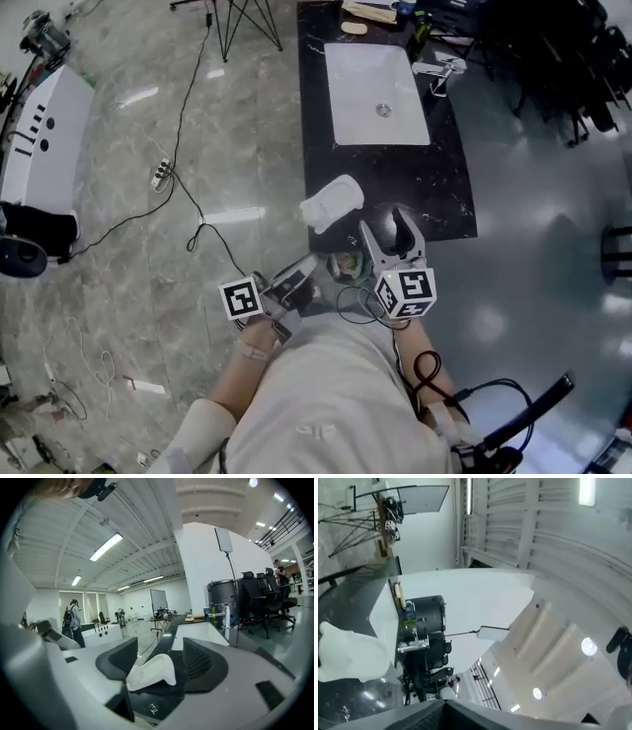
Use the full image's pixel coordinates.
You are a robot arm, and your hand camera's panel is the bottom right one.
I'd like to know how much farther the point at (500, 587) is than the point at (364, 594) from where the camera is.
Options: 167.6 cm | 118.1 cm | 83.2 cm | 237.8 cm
167.6 cm

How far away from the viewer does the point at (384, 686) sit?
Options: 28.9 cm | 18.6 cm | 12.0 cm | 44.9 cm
28.9 cm

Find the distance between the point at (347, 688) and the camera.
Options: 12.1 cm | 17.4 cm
12.1 cm

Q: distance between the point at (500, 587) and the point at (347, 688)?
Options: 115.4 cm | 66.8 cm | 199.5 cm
199.5 cm

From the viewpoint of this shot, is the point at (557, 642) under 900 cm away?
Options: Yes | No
Yes

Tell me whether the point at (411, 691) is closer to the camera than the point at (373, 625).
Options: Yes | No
No

